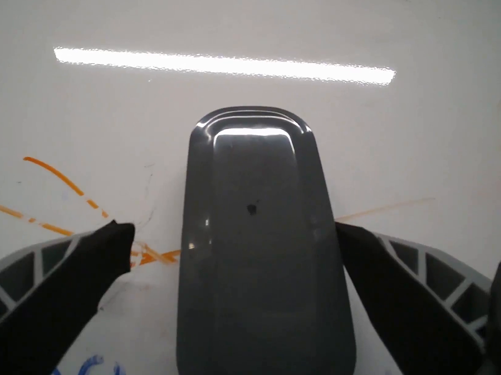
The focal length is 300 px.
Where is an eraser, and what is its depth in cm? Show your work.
Location: (258, 271)
Endpoints: (179, 265), (343, 265)
Size in the image = 343 - 179 = 164 px
Physical size ≈ 5.4 cm
Depth = focal length × physical size / size in the image = 300 × 5.4 / 164 = 9.9 cm
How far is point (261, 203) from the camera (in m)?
0.108
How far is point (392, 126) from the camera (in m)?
0.172
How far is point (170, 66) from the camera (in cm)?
19.9
